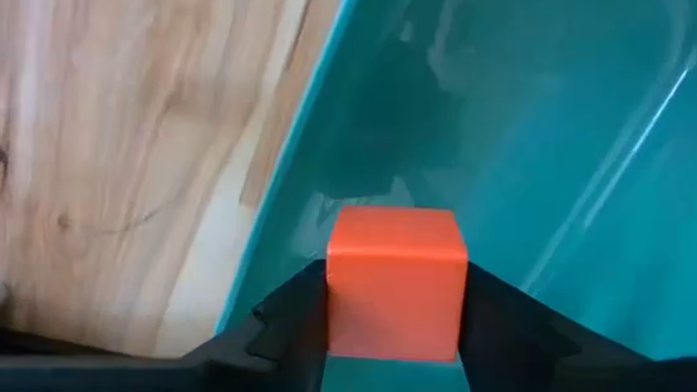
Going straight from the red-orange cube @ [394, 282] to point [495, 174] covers 10 centimeters.
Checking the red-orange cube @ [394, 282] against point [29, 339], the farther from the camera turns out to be point [29, 339].
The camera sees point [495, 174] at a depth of 17 centimeters.
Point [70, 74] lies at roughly 14 centimeters from the camera.
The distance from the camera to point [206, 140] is 16 centimeters.
